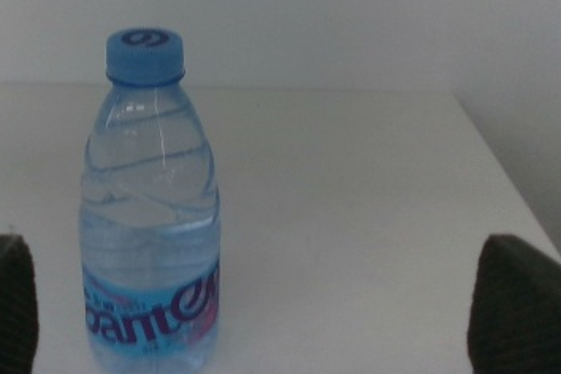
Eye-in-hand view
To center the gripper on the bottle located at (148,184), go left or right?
It's left for the bottle located at (148,184).
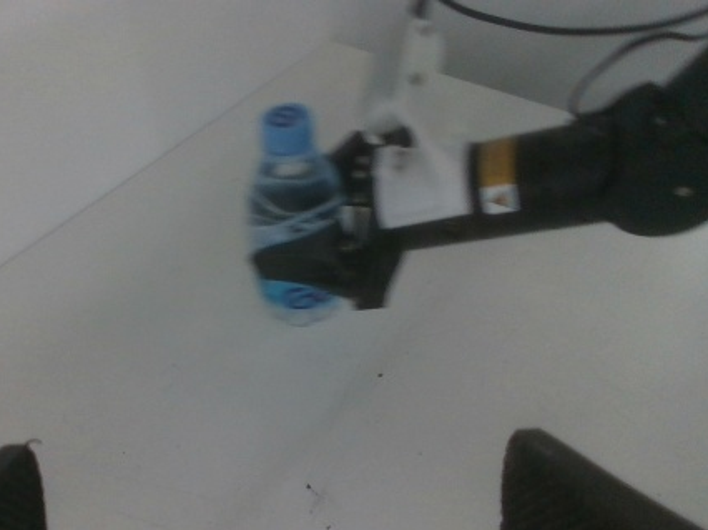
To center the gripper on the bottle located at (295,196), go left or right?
It's right for the bottle located at (295,196).
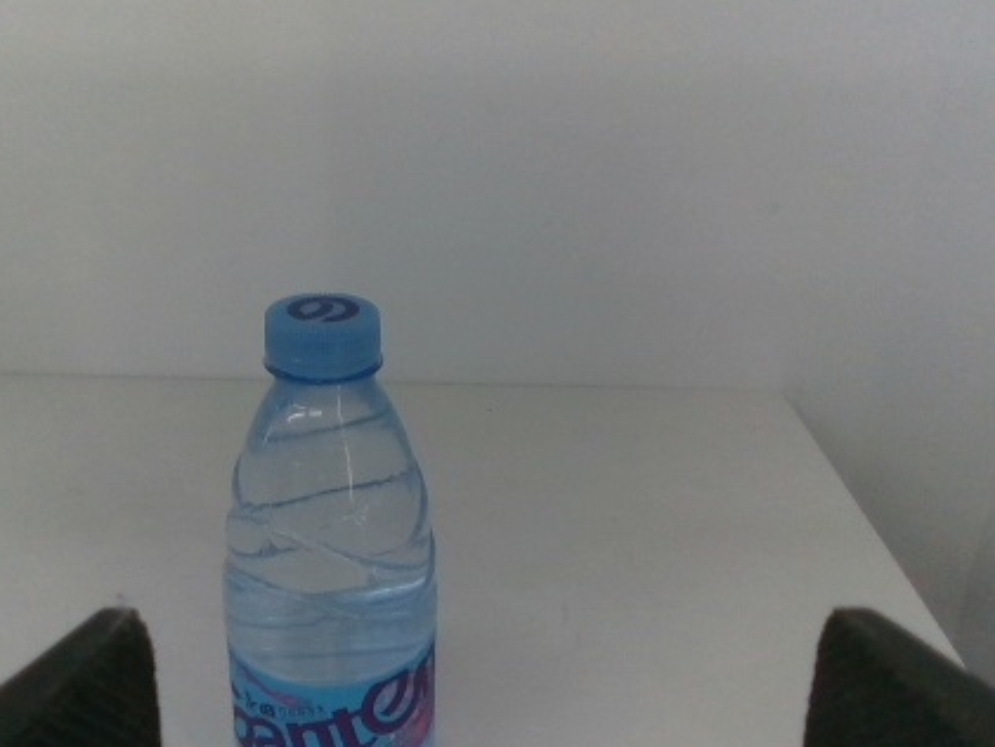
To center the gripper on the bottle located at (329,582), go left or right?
It's left for the bottle located at (329,582).
